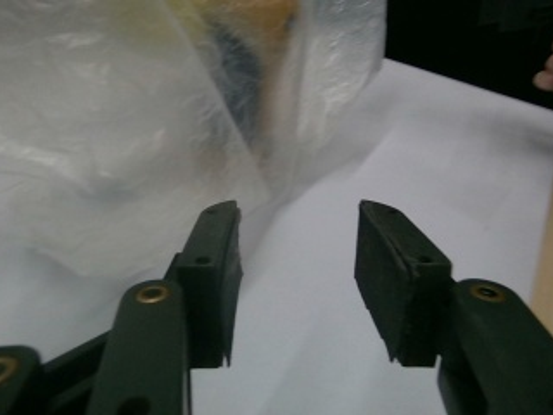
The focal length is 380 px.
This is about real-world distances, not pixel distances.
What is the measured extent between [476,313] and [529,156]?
1.296 feet

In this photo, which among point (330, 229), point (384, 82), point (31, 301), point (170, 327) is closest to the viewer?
point (170, 327)

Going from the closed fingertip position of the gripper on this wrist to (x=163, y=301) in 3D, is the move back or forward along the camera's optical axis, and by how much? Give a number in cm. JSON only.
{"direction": "back", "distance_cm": 4.6}

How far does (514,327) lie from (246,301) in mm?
154

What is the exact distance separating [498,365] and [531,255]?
253mm

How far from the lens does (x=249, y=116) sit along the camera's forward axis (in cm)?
24.4

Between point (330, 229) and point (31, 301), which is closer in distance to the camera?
point (31, 301)

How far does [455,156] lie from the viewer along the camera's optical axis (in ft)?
1.187

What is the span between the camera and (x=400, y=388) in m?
0.178

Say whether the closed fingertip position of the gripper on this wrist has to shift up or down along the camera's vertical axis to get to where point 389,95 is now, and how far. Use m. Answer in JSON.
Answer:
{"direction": "up", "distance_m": 0.144}

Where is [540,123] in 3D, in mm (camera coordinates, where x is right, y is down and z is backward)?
(317, -101, -460)

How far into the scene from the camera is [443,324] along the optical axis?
75mm

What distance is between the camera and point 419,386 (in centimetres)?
18.0

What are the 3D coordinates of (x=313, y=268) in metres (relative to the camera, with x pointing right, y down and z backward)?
(0.022, 0.037, -0.228)

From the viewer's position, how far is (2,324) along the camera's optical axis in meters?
0.173

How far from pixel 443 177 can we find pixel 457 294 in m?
0.284

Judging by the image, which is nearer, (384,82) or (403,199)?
(403,199)

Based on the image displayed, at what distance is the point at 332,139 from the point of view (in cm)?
35.6

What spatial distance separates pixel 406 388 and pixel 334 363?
0.116 feet

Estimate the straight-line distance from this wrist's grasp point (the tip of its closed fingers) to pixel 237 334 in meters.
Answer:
0.095

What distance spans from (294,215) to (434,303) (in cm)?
19.0

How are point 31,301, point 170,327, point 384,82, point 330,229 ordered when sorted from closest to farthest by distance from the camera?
point 170,327 < point 31,301 < point 330,229 < point 384,82

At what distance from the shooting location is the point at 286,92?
0.822 ft

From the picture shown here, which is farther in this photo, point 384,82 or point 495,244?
point 384,82

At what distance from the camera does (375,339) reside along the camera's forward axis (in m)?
0.196

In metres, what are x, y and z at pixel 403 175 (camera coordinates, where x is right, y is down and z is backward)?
(0.107, -0.027, -0.321)

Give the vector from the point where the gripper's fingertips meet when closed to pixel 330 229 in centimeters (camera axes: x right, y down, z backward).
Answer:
(3.1, 0.7, -14.3)
